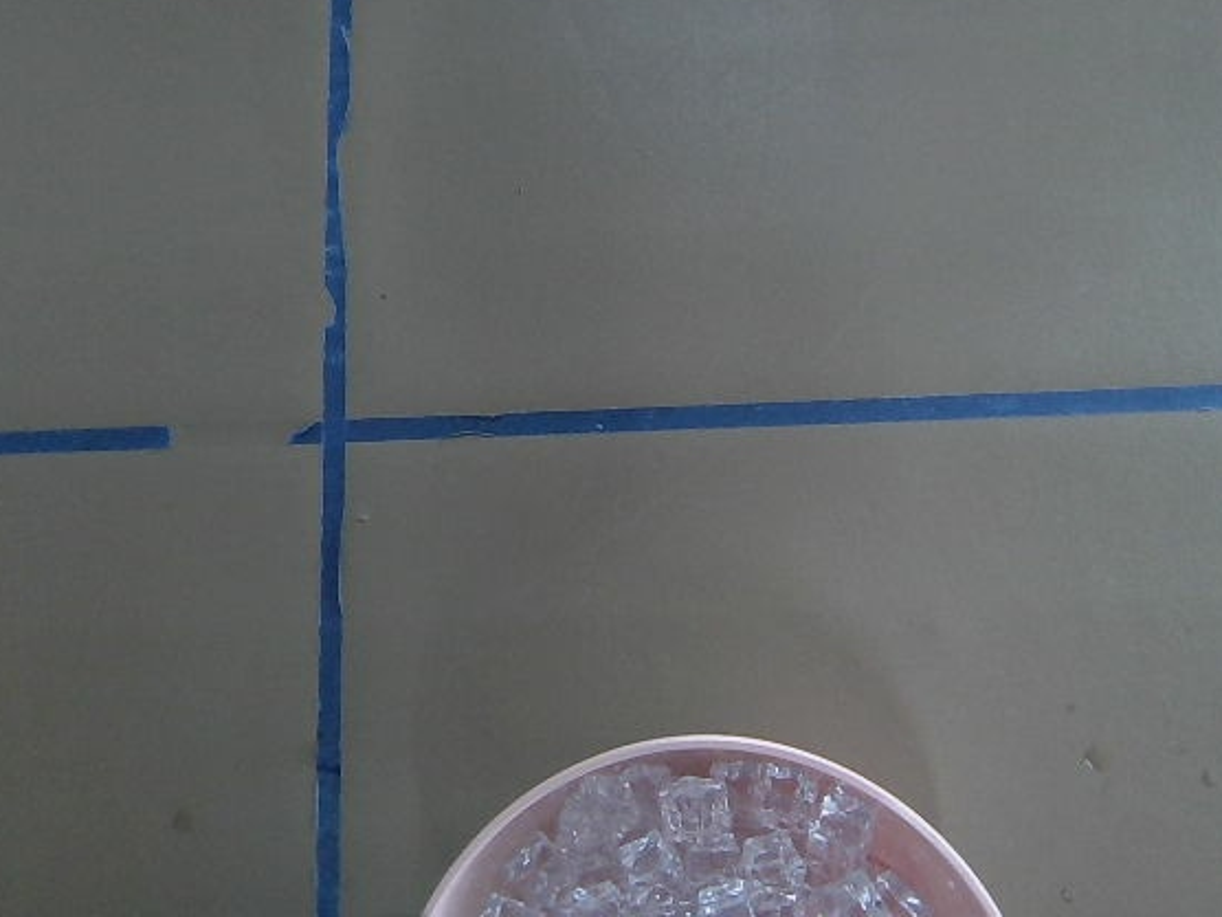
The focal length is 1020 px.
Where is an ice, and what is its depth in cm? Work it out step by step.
Location: (693, 801)
Edges: (661, 815), (729, 808)
Span in the image = √((729 - 661)² + (815 - 808)²) = 68 px
True span ≈ 2.4 cm
Depth = focal length · true span / span in the image = 1020 · 2.4 / 68 = 36.0 cm
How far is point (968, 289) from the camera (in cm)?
42.8
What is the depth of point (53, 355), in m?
0.446
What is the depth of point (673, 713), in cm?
41.4
